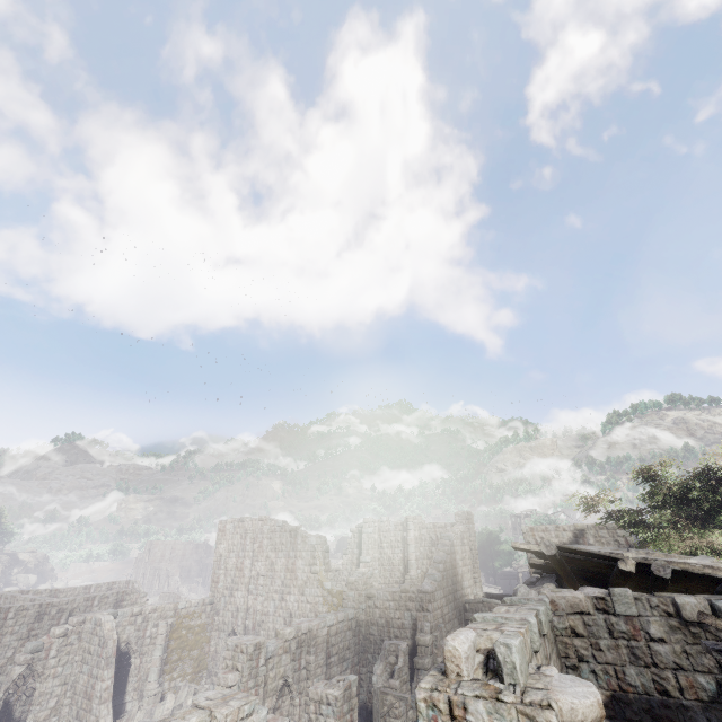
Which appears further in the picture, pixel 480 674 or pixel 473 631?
pixel 473 631

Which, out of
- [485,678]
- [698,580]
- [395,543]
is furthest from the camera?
[395,543]

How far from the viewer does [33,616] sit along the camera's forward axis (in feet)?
77.4

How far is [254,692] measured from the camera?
15719 mm

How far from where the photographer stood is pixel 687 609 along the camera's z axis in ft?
22.9

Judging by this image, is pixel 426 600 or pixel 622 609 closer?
pixel 622 609

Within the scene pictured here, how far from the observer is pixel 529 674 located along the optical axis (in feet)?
12.9

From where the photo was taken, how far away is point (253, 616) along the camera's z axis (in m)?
27.6

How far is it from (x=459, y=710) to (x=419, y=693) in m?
0.40

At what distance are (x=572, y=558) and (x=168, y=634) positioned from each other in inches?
1174

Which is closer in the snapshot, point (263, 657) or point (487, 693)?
point (487, 693)

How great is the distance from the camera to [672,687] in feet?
22.2

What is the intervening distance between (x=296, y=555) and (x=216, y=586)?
8840mm

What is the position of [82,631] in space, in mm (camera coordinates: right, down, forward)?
(-17296, 16805, 22453)

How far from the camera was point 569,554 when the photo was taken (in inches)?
371

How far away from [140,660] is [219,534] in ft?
31.7

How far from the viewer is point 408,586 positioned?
22859 mm

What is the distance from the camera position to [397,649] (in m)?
17.8

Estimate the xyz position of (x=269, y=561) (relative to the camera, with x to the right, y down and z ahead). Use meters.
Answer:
(-7.46, 16.24, 29.28)

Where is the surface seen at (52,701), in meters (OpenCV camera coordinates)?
(-17.65, 19.46, 20.66)

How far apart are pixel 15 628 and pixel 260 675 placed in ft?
61.4

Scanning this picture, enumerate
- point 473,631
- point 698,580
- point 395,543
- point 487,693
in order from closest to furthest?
point 487,693, point 473,631, point 698,580, point 395,543

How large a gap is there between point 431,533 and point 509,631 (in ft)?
101
